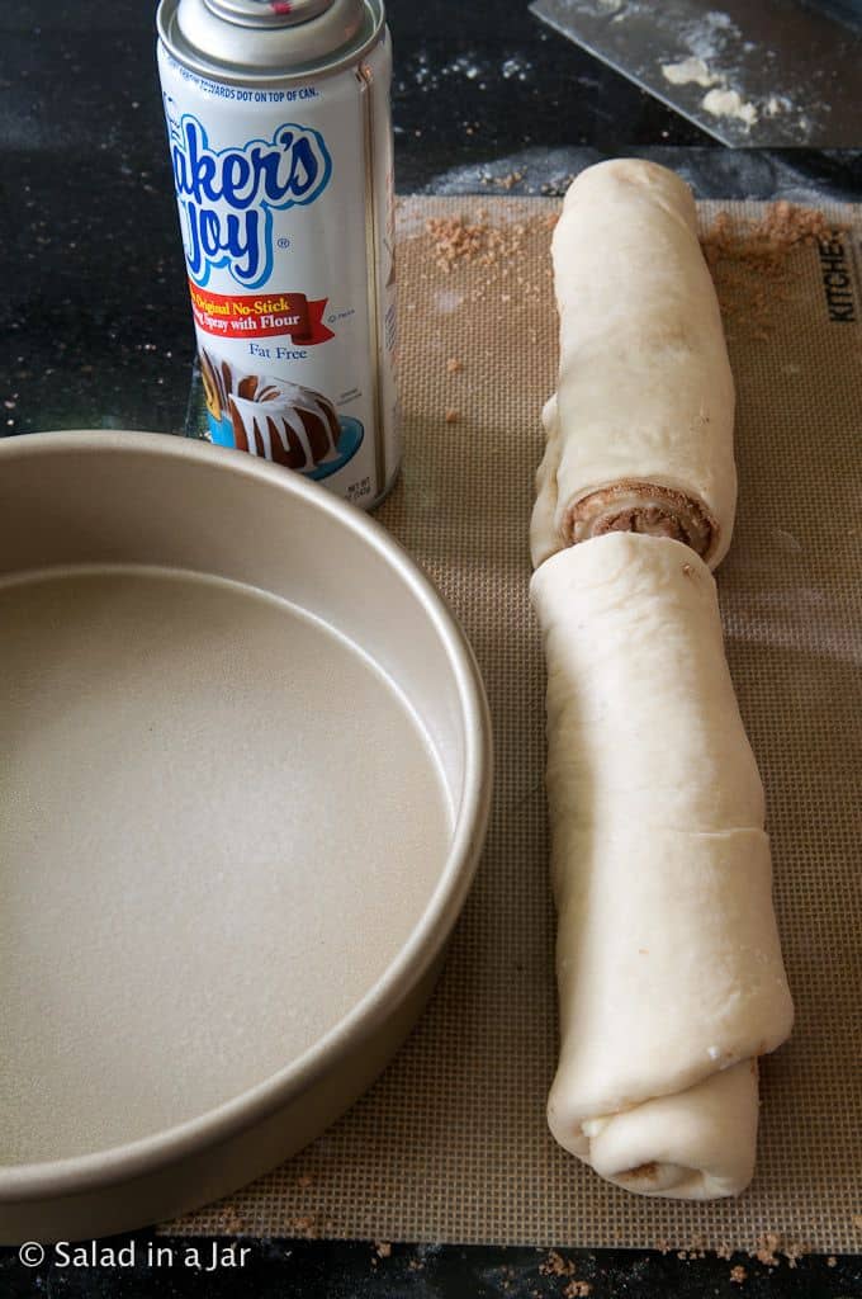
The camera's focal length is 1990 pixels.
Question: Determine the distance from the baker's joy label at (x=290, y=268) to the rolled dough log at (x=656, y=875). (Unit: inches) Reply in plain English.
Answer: approx 8.3 inches

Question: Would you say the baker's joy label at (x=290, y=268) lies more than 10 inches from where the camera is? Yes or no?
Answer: Yes

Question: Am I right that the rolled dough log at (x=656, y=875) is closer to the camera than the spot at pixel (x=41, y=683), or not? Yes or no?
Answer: Yes

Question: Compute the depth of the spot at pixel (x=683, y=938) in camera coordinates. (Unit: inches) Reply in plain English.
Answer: Its depth is about 21.1 inches.

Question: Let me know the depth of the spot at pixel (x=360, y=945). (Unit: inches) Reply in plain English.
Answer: The camera is 22.6 inches from the spot at pixel (x=360, y=945).

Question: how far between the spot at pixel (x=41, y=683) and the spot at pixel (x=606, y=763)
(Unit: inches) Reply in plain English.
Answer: Roughly 7.3 inches in a straight line.

